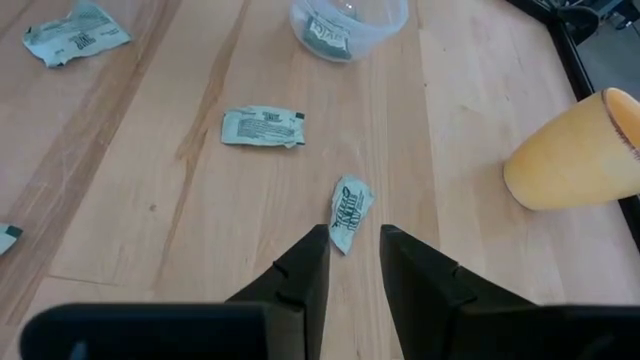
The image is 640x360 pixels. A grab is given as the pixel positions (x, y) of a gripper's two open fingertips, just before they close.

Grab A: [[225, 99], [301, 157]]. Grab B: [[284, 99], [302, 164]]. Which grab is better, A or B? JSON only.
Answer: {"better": "B", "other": "slips"}

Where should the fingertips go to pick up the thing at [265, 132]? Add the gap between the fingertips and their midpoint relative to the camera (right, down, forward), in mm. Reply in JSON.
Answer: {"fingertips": [[256, 89], [274, 173]], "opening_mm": 70, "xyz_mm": [-41, -37, 226]}

